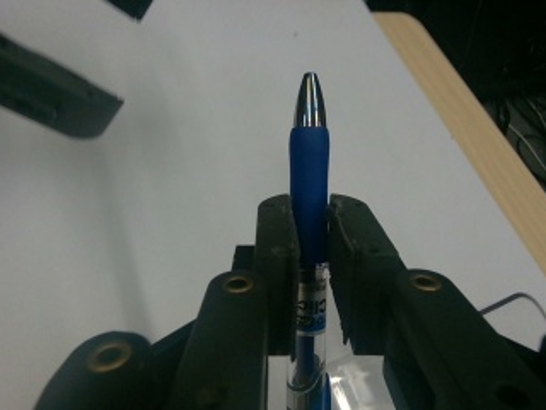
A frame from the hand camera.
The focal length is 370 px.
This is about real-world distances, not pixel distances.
How far is the spot at (526, 195) away from the spot at (540, 171)? A rough figure will do.
=> 50 inches
How far is the spot at (522, 113) away from the spot at (40, 392)? A rough figure will do.
=> 72 inches
How far is the spot at (485, 272) away from the spot at (23, 289)? A rough figure will do.
=> 12 inches
